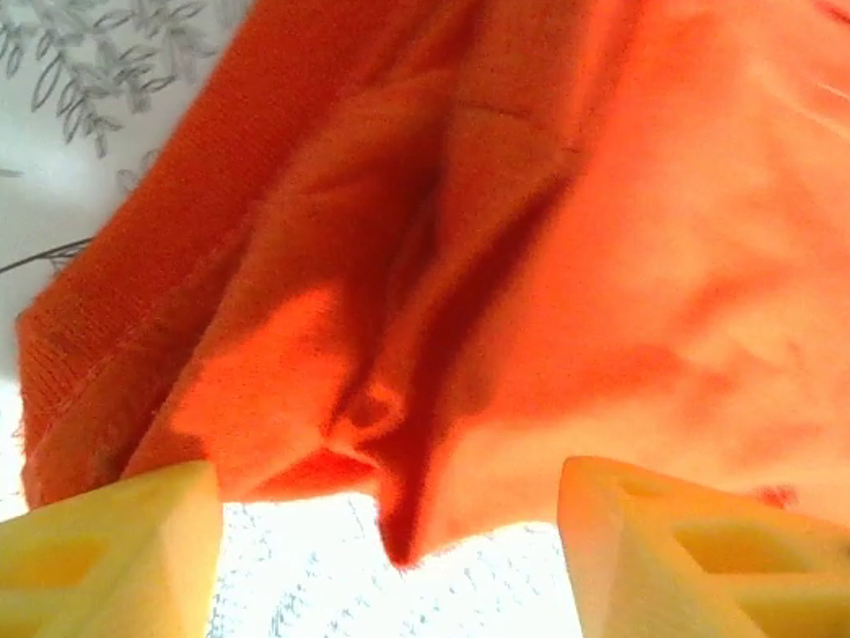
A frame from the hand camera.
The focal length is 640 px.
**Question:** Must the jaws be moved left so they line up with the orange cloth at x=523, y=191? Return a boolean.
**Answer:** false

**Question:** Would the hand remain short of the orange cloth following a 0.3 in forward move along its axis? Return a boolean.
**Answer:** true

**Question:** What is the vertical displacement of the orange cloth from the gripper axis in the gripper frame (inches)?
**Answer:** up: 1.6

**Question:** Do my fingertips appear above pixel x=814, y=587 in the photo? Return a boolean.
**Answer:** true

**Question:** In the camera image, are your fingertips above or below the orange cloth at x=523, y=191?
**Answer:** below

